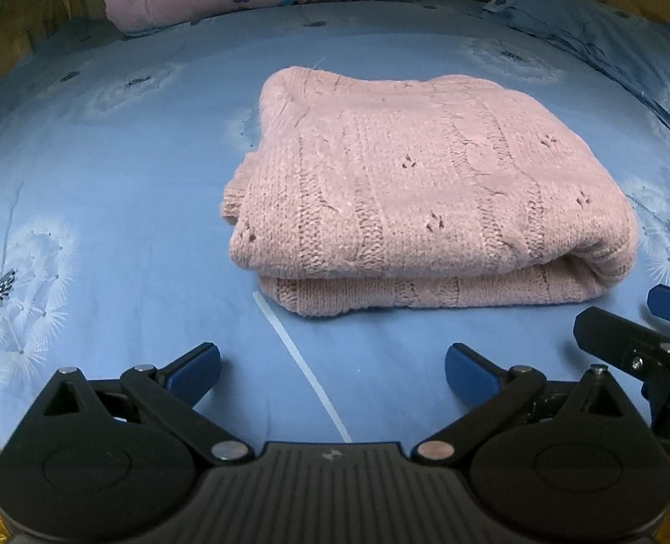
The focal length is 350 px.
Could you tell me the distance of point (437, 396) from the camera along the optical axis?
0.456ft

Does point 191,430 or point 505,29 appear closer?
point 191,430

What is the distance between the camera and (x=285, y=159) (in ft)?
0.460

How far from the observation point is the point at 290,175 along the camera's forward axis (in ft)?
0.443

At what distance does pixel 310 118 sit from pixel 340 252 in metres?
0.092

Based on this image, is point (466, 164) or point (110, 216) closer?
point (466, 164)

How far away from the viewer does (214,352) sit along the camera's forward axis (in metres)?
0.131

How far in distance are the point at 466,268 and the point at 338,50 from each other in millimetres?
412

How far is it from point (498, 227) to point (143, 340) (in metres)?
0.177

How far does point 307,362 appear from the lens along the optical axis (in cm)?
15.4

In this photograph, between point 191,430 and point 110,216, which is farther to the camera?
point 110,216

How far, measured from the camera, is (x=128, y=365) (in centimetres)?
15.1

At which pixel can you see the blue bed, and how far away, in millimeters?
(100, 205), 239 millimeters

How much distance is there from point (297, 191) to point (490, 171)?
0.299 ft

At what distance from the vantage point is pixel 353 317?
16.6 cm

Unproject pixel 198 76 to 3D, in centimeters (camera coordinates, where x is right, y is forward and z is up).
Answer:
(-18.4, 39.0, 26.2)

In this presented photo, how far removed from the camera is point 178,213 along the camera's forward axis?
0.223 metres

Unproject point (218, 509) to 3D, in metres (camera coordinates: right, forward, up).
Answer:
(-0.018, 0.044, -0.038)
